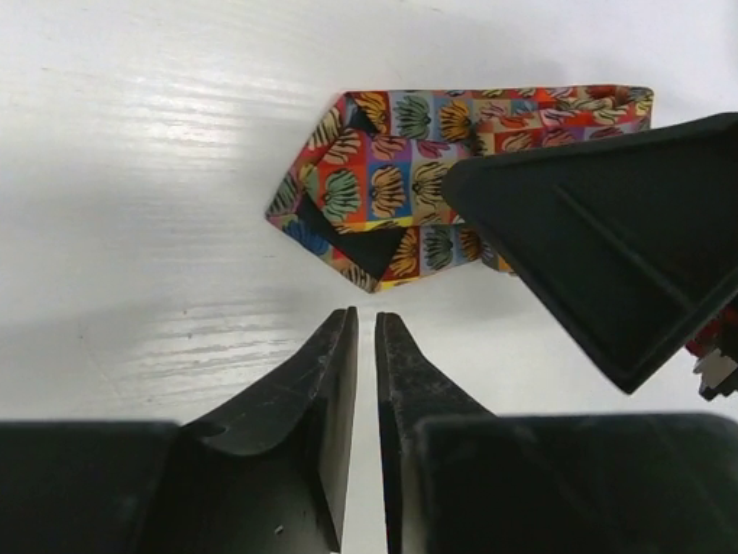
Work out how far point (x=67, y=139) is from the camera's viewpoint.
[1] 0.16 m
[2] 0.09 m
[1] 0.16 m
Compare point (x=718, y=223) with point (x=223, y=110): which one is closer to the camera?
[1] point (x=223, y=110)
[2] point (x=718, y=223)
[2] point (x=718, y=223)
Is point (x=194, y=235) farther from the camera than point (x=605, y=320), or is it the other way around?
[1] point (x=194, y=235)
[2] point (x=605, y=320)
[1] point (x=194, y=235)
